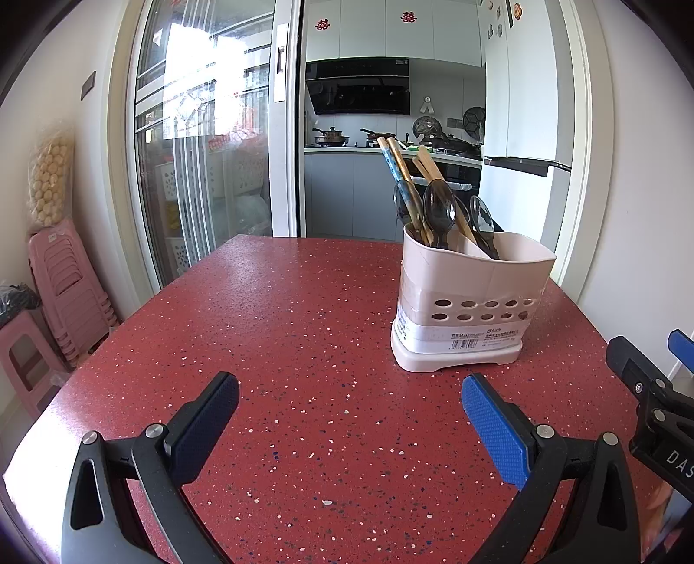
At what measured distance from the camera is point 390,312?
35.5cm

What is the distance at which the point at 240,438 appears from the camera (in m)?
0.185

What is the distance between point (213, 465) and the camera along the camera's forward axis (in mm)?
159

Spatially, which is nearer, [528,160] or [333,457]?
[333,457]

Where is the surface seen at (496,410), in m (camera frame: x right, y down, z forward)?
(0.049, 0.038, 0.075)

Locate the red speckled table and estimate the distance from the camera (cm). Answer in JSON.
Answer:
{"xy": [304, 347], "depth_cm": 28.9}

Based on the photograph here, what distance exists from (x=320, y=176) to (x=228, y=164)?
4.500 ft

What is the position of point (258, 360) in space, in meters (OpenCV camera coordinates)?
(-0.098, 0.068, 0.268)

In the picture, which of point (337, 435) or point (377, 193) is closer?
point (337, 435)

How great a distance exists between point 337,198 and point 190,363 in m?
1.882

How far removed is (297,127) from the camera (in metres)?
0.507

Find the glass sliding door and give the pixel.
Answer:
(204, 143)

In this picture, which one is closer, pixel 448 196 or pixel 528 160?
pixel 448 196

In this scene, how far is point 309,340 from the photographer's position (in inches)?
11.78

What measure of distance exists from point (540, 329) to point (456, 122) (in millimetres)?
2240

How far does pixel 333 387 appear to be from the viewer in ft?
0.791

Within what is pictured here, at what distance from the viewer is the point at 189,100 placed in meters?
0.495

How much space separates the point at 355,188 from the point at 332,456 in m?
1.932

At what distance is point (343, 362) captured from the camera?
27.0 centimetres
